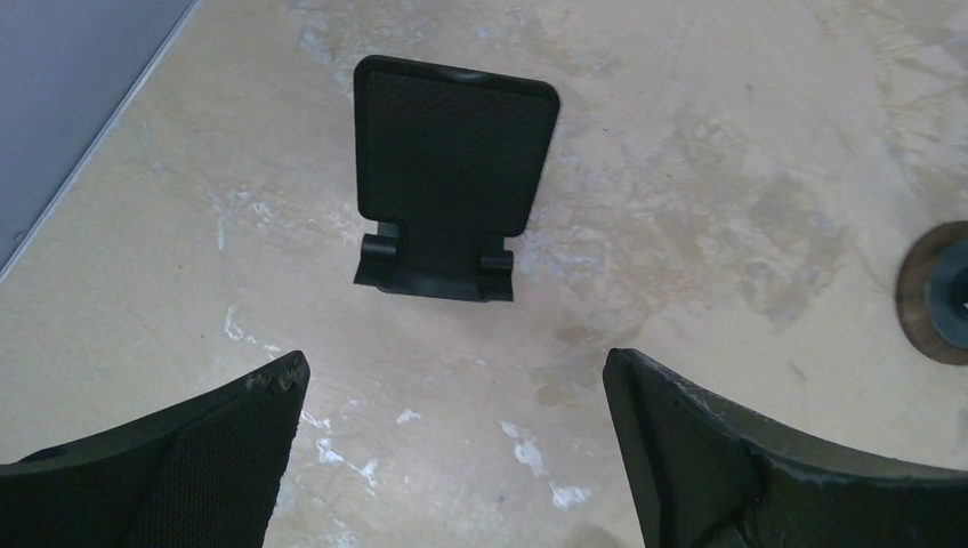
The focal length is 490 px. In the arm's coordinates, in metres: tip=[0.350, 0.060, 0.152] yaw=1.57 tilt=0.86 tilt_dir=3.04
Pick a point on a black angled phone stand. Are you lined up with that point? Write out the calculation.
Black angled phone stand: at (454, 125)
Where the gripper would land if lowered straight down: (448, 328)
Error right in the image ≈ -0.003 m
Error up in the image ≈ 0.076 m
Image right, in the arm's axes = (cos(yaw), sin(yaw)) = (cos(1.57), sin(1.57)) = (0.001, 1.000)
Image up, in the arm's axes = (-sin(yaw), cos(yaw)) = (-1.000, 0.001)
Move = error right × image right + error up × image up = -0.003 × (0.001, 1.000) + 0.076 × (-1.000, 0.001) = (-0.076, -0.003) m
Goal = tip + move = (0.350, 0.060) + (-0.076, -0.003) = (0.274, 0.057) m
Distance to move = √((-0.076)² + (-0.003)²) = 0.076 m
Lined up (within 0.02 m)? 0.076 ≥ 0.02, so no
